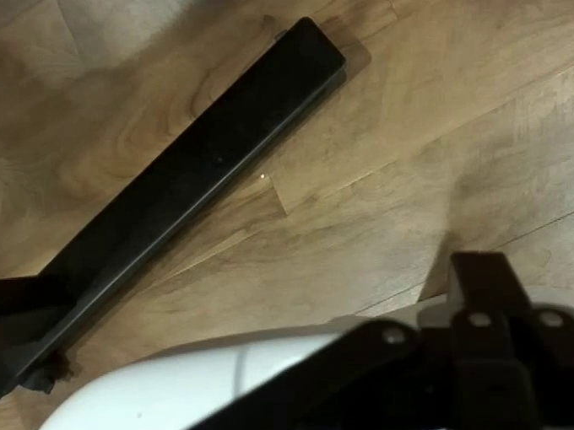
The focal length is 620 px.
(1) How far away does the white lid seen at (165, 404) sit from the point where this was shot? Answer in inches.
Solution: roughly 8.1 inches
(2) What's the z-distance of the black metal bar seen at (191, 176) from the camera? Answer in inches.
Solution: roughly 30.6 inches
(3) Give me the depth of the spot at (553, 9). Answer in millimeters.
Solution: roughly 704 millimeters
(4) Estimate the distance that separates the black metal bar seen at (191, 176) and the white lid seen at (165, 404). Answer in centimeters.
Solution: roughly 58.7 centimeters
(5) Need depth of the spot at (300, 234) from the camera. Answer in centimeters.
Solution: roughly 82.2 centimeters
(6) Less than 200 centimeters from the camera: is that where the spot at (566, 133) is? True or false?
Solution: true
